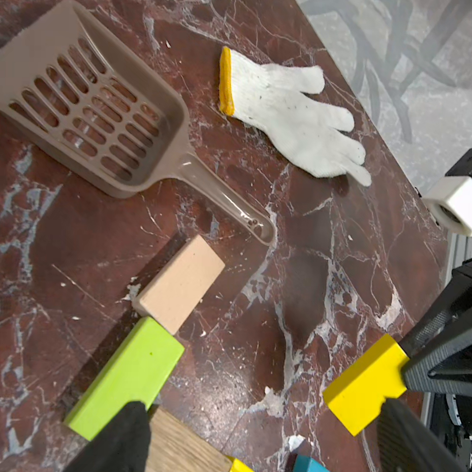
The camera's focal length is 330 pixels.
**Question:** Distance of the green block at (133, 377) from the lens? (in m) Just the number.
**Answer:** 0.178

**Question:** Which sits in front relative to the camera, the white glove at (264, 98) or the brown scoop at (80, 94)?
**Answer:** brown scoop

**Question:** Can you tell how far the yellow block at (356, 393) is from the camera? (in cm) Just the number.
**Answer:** 21.6

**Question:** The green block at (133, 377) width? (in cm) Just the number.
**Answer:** 3.2

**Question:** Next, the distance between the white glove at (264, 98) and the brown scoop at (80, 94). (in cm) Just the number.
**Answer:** 16.8

